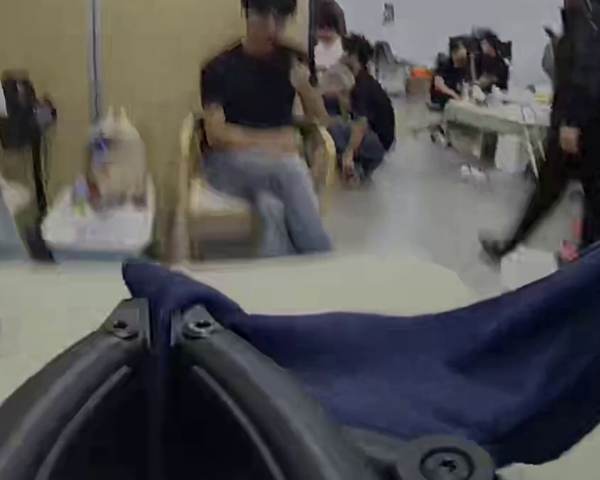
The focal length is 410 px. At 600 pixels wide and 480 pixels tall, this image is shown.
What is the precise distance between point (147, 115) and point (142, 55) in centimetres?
27.9

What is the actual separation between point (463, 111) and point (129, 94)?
3450 millimetres

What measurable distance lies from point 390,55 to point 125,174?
22.760 feet

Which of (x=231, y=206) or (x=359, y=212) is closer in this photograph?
(x=231, y=206)

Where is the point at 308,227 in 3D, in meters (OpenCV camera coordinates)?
(0.027, -0.039, 1.326)

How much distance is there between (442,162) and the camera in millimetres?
3897

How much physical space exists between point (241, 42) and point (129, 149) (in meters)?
0.67

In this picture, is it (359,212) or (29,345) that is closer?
(29,345)

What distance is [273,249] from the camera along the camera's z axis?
1334 mm

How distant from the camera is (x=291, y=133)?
4.682 feet

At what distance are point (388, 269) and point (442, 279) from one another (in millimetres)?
148

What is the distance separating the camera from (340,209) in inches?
106.03

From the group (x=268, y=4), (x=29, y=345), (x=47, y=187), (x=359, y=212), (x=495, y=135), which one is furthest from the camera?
(x=495, y=135)

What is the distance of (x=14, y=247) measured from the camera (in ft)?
2.85

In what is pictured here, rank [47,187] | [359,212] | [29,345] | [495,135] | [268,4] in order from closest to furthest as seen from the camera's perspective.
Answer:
1. [29,345]
2. [268,4]
3. [47,187]
4. [359,212]
5. [495,135]

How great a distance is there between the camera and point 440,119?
4.38m

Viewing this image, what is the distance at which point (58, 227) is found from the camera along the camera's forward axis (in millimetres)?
1307

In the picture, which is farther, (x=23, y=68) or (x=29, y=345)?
(x=23, y=68)

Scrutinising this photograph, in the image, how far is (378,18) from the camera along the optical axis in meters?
7.18

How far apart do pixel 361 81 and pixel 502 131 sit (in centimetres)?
171.4

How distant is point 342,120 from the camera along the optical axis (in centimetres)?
283.3

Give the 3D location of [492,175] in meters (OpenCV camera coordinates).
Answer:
(1.801, -0.469, 3.571)

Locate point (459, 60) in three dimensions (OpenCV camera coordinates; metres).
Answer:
(1.976, -1.888, 4.290)
